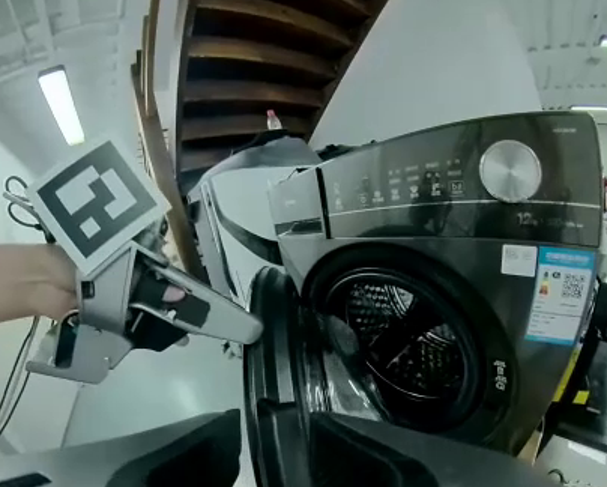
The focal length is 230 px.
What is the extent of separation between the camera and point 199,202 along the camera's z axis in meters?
1.105

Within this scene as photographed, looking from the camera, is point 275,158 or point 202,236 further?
point 202,236

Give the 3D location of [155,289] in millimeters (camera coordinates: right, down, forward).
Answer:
(-93, 25, 123)

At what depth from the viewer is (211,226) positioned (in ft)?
3.517

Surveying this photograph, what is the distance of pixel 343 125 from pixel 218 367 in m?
2.190

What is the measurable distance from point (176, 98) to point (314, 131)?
51.52 inches

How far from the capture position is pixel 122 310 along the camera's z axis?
108mm

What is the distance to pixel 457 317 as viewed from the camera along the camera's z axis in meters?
0.286

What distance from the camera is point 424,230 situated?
30.9 cm

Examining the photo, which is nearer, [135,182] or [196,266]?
[135,182]

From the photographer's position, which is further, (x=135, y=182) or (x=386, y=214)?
(x=386, y=214)

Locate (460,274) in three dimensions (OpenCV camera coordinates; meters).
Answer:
(0.209, 0.031, 0.277)

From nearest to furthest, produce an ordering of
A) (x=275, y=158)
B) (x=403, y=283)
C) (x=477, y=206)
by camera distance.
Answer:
(x=477, y=206), (x=403, y=283), (x=275, y=158)

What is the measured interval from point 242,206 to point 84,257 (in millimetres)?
848

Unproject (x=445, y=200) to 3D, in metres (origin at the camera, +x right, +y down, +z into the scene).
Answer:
(0.182, -0.061, 0.281)

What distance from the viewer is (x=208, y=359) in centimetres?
138.8

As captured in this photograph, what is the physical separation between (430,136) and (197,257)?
1.847 meters

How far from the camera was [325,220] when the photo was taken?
0.448 m

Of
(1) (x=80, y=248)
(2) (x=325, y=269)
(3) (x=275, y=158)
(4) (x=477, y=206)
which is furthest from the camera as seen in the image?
(3) (x=275, y=158)

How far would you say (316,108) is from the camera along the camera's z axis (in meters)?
2.074

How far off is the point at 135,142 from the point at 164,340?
3.997 m

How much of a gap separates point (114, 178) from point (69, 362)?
125 millimetres

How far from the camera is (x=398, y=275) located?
0.353 meters
